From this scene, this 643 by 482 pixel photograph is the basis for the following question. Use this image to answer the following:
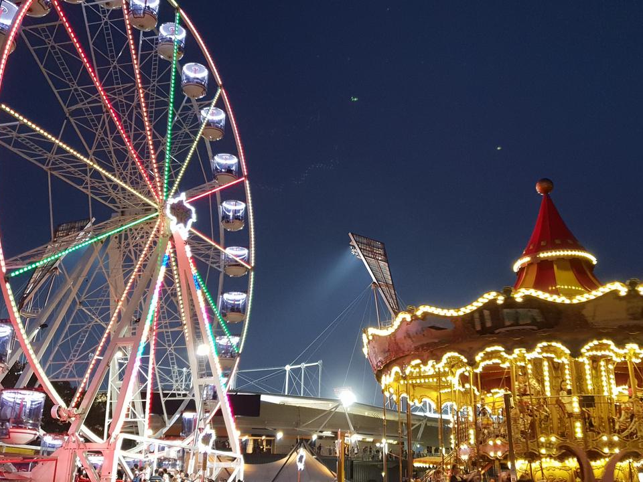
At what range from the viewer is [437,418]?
184 ft

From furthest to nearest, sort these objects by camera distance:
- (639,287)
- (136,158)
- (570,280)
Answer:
(136,158) → (570,280) → (639,287)

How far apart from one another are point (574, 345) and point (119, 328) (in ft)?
34.7

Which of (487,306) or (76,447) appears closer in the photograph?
(487,306)

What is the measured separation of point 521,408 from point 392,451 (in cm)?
4438

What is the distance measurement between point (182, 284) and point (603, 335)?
11.0 meters

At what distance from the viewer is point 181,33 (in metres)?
19.8

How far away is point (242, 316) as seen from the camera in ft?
72.2

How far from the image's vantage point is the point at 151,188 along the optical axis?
17044 millimetres

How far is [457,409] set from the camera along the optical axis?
1421cm

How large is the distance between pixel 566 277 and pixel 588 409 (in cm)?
298

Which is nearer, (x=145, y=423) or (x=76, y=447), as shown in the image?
(x=76, y=447)

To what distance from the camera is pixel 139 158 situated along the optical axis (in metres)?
17.0

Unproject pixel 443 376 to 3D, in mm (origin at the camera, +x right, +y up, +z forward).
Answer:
(2848, -3177, 14763)

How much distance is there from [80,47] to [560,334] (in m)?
12.3

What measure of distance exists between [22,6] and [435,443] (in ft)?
187

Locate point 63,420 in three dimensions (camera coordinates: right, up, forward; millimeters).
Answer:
(-5738, -4009, 14553)

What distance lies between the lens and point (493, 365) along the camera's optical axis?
14.6 m

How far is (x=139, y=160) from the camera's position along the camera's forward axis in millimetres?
16967

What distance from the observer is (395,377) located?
45.7ft

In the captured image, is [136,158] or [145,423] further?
[145,423]

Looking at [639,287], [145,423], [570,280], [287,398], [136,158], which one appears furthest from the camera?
[287,398]

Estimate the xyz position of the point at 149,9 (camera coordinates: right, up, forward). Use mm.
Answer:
(-4784, 6440, 18034)
